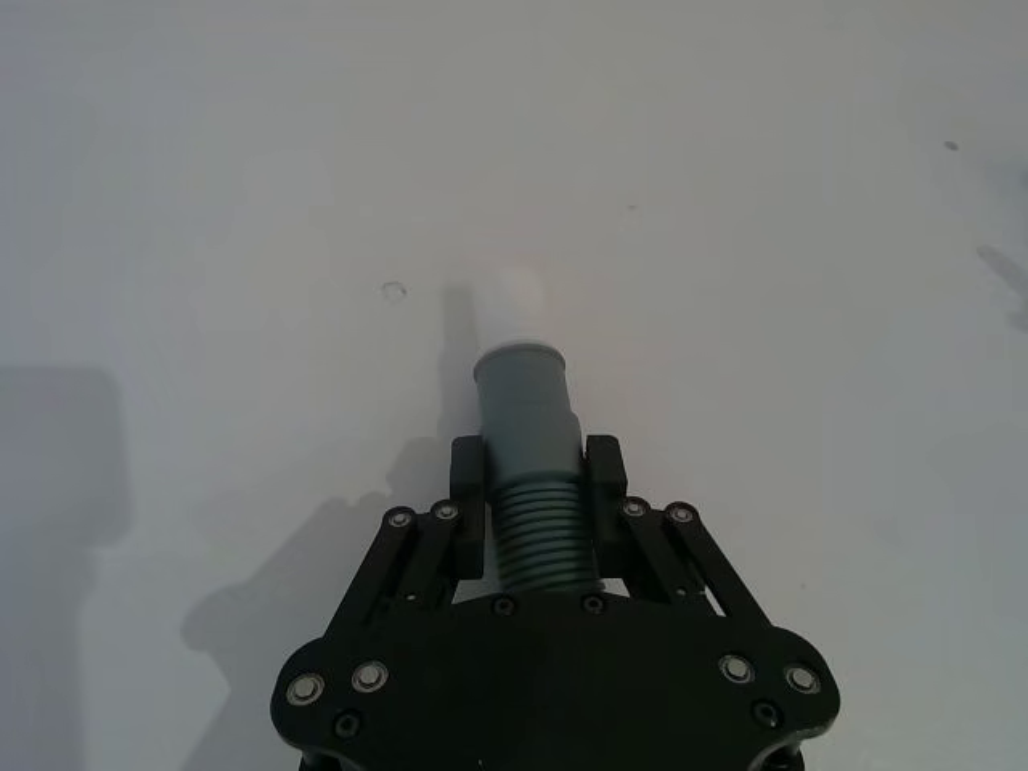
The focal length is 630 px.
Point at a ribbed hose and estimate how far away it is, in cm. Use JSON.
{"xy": [530, 530], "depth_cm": 14.8}
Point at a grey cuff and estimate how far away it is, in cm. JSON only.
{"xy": [524, 394], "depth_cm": 16.4}
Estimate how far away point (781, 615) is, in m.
0.169
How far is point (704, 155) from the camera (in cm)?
23.6
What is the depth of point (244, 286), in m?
0.172
